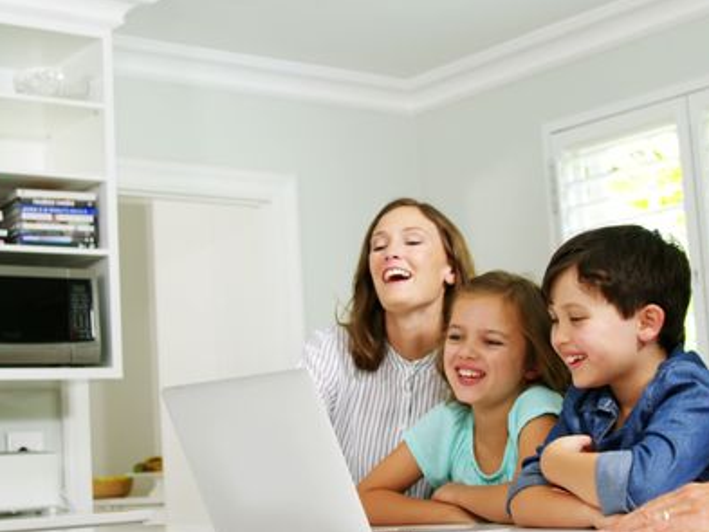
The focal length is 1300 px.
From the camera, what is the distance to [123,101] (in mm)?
4640

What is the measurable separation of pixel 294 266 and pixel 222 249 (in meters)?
0.30

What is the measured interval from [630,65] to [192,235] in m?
1.80

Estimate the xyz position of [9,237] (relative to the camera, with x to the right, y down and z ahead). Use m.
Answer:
(-1.02, -0.09, 3.92)

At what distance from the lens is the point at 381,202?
17.3 ft

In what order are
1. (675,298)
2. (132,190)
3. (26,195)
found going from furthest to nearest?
(132,190), (26,195), (675,298)

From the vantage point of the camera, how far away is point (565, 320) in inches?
68.0

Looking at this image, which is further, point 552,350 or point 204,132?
point 204,132

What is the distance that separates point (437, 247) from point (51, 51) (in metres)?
2.23

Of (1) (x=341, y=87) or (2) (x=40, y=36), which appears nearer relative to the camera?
(2) (x=40, y=36)

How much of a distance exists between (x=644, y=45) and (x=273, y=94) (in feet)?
4.70

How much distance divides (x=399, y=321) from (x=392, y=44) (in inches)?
104

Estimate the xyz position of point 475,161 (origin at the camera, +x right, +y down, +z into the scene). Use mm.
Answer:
(483, -419, 5195)

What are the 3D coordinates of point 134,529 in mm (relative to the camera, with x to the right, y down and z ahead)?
(-377, 452, 2253)

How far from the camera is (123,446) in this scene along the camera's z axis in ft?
21.6

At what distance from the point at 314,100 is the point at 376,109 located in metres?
0.31

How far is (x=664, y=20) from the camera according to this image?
4418 mm

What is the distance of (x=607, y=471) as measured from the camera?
1.52 metres

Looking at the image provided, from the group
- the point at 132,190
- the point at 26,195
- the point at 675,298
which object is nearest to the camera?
the point at 675,298

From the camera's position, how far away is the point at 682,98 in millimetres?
4349

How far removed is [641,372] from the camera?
1.71 m

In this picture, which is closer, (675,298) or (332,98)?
(675,298)

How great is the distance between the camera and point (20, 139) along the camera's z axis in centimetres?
428
